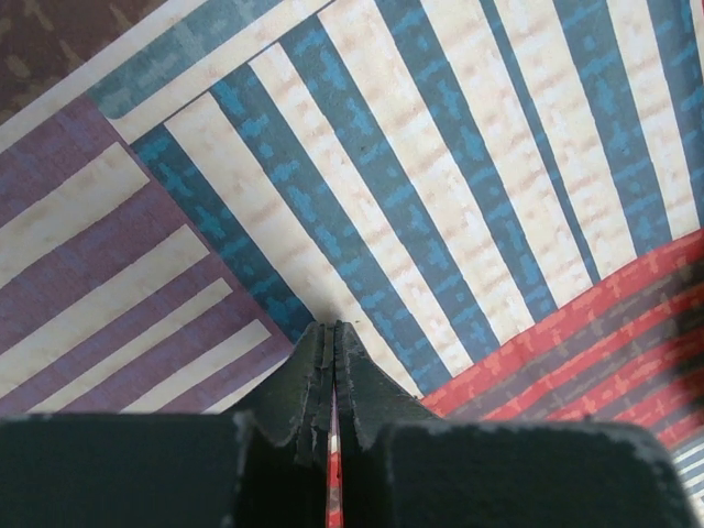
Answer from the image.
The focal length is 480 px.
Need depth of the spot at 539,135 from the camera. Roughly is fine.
approx. 14 cm
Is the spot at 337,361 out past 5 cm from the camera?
yes
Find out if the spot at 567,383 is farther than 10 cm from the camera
yes
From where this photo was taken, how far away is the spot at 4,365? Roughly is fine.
approx. 13 cm
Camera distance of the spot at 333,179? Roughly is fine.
approx. 13 cm
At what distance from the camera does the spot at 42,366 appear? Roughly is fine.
approx. 14 cm
